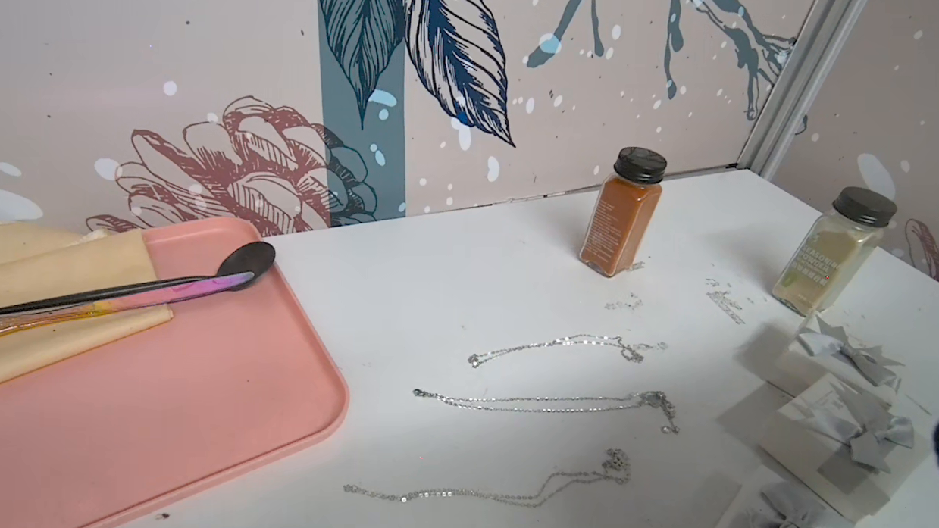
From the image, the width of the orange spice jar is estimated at 1.9in.
